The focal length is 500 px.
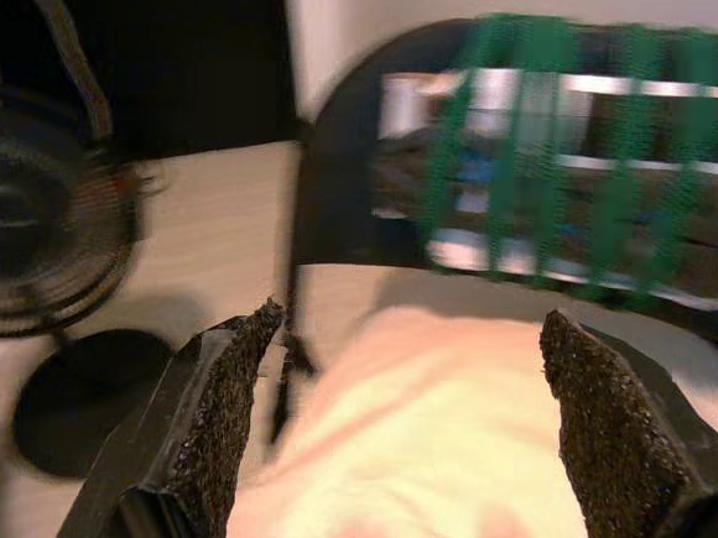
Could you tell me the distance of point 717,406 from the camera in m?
0.35

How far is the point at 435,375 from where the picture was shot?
13.64 inches

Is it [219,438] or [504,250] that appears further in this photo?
[504,250]

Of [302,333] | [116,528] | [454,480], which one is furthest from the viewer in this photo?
[302,333]

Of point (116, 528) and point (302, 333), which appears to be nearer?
point (116, 528)

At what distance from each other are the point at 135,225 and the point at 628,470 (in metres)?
0.75

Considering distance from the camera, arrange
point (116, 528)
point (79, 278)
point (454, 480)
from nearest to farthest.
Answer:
point (116, 528) < point (454, 480) < point (79, 278)

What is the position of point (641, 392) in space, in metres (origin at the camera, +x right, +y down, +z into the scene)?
(0.044, 0.019, 0.077)

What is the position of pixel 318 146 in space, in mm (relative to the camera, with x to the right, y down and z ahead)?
(-30, -91, 372)

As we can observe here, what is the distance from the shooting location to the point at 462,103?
1.000 ft

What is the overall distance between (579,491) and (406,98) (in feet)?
0.91

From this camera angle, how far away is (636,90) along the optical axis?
28.0cm

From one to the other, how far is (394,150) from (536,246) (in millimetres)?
109

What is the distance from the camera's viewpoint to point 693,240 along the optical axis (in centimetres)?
27.8

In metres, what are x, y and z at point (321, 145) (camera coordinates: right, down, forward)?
(-0.028, -0.091, 0.370)

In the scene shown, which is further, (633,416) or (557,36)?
(557,36)

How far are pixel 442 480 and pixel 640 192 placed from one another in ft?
0.65

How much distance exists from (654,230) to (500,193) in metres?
0.09

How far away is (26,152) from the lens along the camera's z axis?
0.64m

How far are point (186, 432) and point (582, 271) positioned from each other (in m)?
0.29

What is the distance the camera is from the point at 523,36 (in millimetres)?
305

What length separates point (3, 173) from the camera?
24.81 inches

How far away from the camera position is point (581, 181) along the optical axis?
0.956ft
